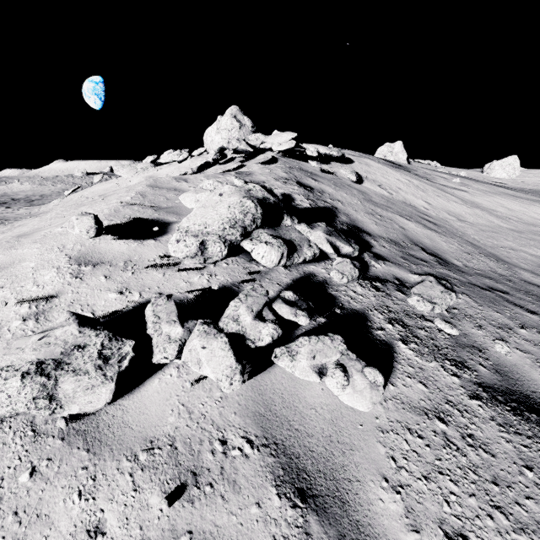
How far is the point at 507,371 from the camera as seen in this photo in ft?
10.1

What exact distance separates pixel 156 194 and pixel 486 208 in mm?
14307

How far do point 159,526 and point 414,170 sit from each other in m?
20.8

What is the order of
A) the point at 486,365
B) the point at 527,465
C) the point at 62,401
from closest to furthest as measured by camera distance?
the point at 62,401 → the point at 527,465 → the point at 486,365

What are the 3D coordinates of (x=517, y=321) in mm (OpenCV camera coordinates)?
(3649, 765, 3979)

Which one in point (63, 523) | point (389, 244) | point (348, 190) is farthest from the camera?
point (348, 190)

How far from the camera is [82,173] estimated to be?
243 ft

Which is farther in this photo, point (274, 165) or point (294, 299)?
point (274, 165)

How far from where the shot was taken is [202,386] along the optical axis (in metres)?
2.36

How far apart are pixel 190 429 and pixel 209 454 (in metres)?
0.24

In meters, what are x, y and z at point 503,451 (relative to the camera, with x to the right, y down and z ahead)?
(1.96, 1.53, 2.27)

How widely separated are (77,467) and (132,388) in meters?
0.59

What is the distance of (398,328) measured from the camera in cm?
341

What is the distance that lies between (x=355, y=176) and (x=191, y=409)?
35.0 feet

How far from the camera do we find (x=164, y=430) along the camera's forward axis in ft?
6.74

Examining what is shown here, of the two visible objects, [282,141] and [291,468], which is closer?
[291,468]

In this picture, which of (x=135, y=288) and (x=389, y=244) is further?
(x=389, y=244)

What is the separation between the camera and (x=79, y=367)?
2025mm

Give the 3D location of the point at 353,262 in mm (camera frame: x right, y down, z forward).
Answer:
(1311, -112, 4215)

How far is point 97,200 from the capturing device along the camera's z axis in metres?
7.10

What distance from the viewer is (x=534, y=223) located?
11.7 metres

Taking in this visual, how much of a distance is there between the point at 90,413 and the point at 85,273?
1959 mm

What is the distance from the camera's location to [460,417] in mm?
2482
